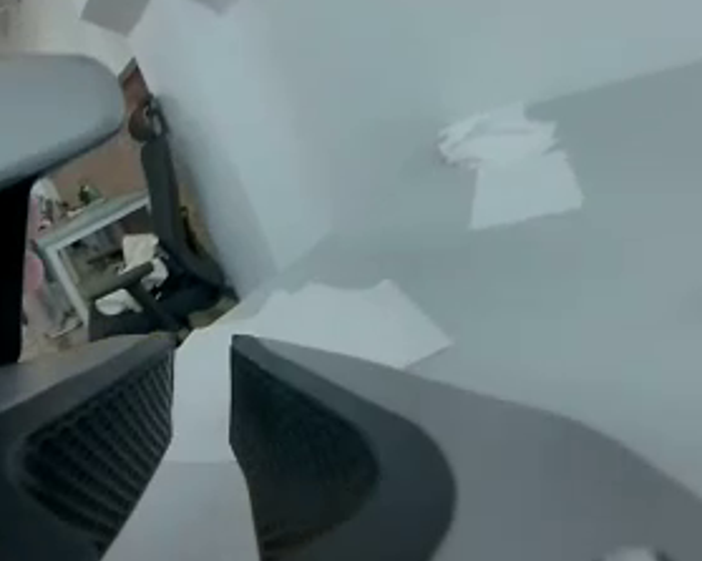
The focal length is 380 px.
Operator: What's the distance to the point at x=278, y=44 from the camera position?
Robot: Maybe 1000 mm.
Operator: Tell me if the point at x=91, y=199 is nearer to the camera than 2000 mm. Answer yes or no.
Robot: no
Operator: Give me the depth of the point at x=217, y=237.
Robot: About 1512 mm.
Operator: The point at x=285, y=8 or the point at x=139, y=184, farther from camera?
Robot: The point at x=139, y=184.
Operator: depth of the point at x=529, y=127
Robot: Looks like 607 mm.
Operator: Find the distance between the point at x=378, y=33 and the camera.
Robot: Estimated at 836 mm.
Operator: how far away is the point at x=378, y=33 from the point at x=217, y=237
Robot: Best guess: 1026 mm.
